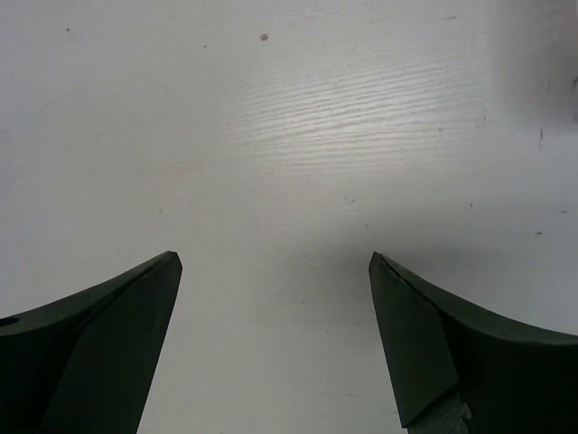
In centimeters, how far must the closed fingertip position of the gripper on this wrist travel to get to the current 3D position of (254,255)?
18.2

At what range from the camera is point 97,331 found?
0.086 meters

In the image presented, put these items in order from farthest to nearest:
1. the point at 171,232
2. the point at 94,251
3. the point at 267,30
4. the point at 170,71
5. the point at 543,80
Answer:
the point at 94,251 → the point at 171,232 → the point at 170,71 → the point at 267,30 → the point at 543,80

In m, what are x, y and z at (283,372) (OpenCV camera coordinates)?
(-0.006, 0.144, 0.340)

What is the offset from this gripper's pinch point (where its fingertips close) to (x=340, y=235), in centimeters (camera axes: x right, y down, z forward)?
(5.1, -0.5, 15.5)

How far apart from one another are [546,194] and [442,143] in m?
0.084

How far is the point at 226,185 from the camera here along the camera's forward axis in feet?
1.070

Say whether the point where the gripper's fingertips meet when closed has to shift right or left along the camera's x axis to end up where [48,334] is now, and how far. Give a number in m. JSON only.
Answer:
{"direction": "left", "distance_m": 0.041}

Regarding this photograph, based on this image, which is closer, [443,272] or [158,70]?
[443,272]

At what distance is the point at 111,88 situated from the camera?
0.344 m

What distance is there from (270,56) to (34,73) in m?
0.260

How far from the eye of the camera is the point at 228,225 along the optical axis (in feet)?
1.088

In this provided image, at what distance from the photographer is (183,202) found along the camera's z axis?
0.341 metres

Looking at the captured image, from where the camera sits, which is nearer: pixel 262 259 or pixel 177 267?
pixel 177 267

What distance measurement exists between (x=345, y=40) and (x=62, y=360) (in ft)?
0.932

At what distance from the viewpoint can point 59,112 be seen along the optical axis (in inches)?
14.36

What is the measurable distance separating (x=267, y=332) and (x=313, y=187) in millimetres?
145

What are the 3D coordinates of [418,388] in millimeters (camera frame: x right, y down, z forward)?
(35, 45, 96)

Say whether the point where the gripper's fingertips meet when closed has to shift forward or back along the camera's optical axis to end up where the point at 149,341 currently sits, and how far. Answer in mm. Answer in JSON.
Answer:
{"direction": "back", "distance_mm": 31}

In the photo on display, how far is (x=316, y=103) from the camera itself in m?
0.293

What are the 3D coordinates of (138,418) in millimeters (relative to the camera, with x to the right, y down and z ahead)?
(-47, 61, 109)

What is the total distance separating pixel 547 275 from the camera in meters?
0.265

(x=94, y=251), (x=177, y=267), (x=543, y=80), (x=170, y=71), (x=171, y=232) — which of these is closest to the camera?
(x=177, y=267)

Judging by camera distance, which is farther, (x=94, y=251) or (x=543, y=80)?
(x=94, y=251)

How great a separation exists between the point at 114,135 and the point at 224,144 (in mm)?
121

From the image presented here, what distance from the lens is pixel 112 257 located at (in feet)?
1.230

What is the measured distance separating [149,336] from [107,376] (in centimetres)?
2.7
